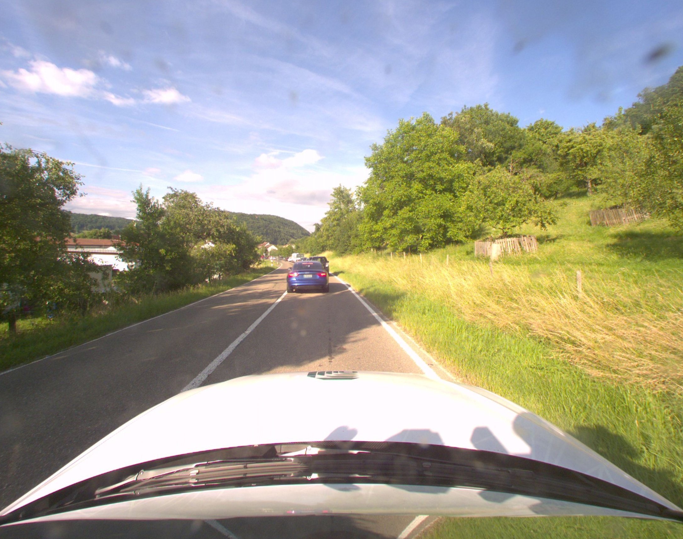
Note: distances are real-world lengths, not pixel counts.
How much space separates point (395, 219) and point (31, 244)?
2007 centimetres

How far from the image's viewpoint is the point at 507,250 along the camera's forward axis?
15.8m

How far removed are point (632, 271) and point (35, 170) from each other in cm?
1547

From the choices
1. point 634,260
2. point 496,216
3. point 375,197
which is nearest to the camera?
point 634,260

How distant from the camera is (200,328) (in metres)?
6.58

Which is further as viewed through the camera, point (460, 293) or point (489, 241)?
point (489, 241)

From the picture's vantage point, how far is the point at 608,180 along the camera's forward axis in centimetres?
1829

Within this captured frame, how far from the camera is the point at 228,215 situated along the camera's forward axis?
2518 centimetres

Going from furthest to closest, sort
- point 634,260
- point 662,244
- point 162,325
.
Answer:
point 662,244
point 634,260
point 162,325

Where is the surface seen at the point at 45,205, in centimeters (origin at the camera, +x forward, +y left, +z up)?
(670, 684, 144)

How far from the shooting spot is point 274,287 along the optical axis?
15715 millimetres

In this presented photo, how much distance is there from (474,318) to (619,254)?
31.6 ft

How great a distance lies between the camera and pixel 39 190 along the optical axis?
6.35 meters

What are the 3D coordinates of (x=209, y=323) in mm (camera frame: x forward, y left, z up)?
(7157, 3122, -1251)

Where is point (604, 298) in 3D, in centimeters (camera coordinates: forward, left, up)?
(605, -494, -53)

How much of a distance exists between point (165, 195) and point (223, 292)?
57.4 ft

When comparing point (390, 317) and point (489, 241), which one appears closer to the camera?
point (390, 317)

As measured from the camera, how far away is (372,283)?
15694 millimetres

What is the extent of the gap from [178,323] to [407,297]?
21.2 feet

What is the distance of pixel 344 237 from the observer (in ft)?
167

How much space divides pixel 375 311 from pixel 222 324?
4.01m

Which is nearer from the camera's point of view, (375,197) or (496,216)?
(496,216)

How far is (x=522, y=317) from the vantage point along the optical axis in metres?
5.44
